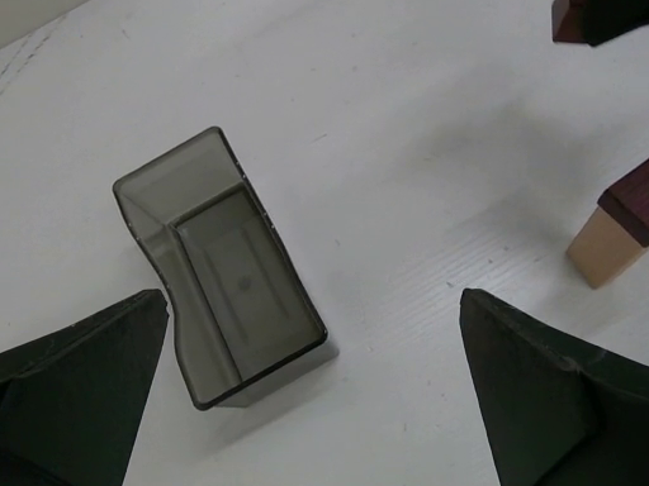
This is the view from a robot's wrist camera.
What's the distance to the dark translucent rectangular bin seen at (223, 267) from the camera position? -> Close to 14 inches.
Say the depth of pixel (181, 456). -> Maybe 12 inches.
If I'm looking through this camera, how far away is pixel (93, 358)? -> 4 inches, roughly.
